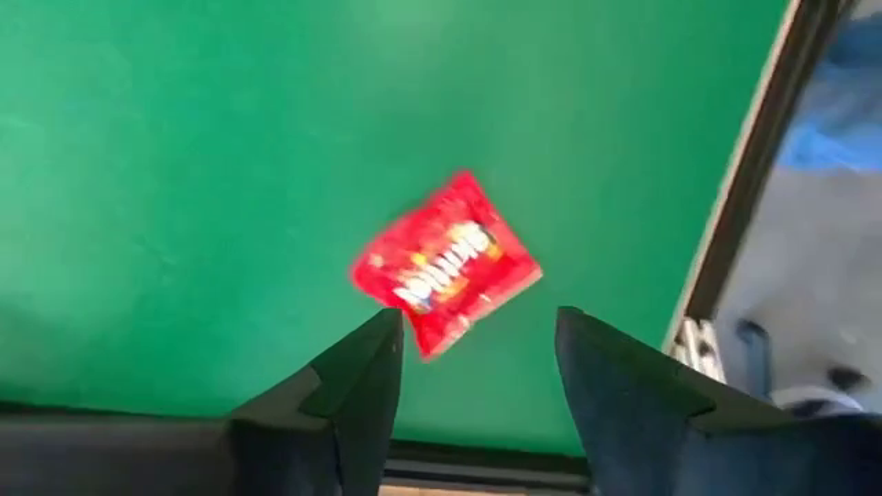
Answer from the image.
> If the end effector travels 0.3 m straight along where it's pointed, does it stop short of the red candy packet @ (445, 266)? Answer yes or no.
no
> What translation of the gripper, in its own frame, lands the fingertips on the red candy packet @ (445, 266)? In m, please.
The gripper should go 0.010 m left, 0.034 m down and 0.126 m forward.
